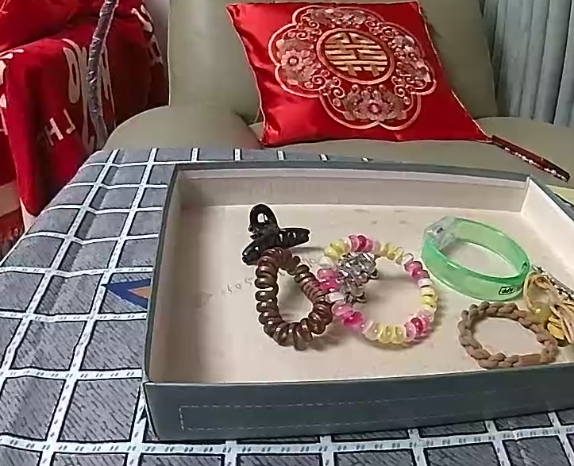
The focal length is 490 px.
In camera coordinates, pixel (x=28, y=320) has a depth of 24 cm.
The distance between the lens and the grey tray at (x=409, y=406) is 19 cm.
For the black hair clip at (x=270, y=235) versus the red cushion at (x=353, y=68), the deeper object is the red cushion.
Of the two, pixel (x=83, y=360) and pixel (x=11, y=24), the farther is pixel (x=11, y=24).
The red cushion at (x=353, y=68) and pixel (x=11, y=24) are 67 cm apart.
